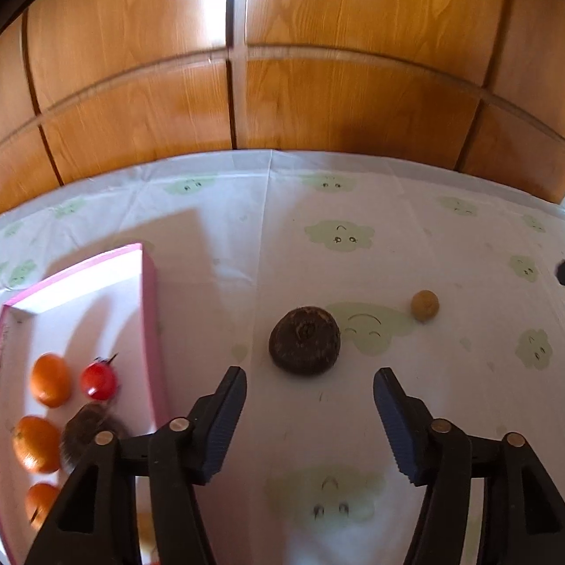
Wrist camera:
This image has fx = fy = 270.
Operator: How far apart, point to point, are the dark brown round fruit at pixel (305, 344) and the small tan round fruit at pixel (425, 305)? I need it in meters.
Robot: 0.097 m.
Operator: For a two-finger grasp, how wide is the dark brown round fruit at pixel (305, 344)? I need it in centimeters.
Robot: 4.2 cm.
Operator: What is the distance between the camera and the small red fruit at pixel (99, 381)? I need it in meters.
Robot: 0.121 m.
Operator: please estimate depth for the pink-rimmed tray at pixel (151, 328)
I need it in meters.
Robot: 0.155 m.
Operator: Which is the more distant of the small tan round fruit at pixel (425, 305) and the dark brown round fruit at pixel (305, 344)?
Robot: The small tan round fruit.
